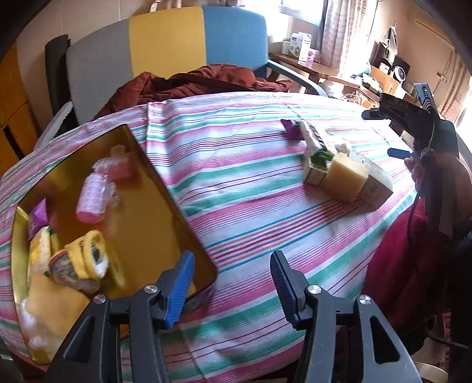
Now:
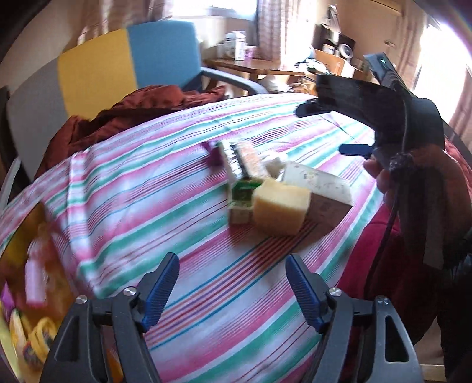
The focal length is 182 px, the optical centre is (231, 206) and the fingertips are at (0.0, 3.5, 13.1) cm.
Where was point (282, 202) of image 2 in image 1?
[352, 169]
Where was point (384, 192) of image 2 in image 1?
[415, 180]
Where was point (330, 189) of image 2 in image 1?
[379, 176]
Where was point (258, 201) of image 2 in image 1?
[334, 164]
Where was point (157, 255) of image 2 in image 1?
[244, 190]
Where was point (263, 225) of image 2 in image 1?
[331, 187]
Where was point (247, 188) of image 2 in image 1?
[323, 157]
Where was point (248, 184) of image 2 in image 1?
[325, 154]
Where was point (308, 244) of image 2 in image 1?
[357, 214]
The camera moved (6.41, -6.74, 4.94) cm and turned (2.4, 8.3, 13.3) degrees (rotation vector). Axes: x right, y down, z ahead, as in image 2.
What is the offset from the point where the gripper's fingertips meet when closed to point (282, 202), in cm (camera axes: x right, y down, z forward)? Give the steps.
Same point in image 1: (352, 169)
Lens distortion: too large to triangulate
Estimated depth: about 16.9 cm
Right of the camera = (x - centre x) * depth / focal length = (282 - 231) * 16.9 / 182 = 4.7 cm
Down from the camera = (y - centre y) * depth / focal length = (202 - 206) * 16.9 / 182 = -0.4 cm
Offset = (right, down, depth) - fingertips = (4.7, -0.4, 16.9) - (0.0, 3.5, 13.1) = (4.7, -3.9, 3.8) cm
Is that point where the fingertips would close? no
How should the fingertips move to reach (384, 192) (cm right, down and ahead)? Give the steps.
Same point in image 1: (415, 180)
Lens distortion: too large to triangulate
Estimated depth: about 12.5 cm
Right of the camera: about 14.3 cm
Down from the camera: about -1.3 cm
Offset = (right, down, depth) - fingertips = (14.3, -1.3, 12.5) - (0.0, 3.5, 13.1) = (14.3, -4.8, -0.6) cm
Is that point where the fingertips would close? no
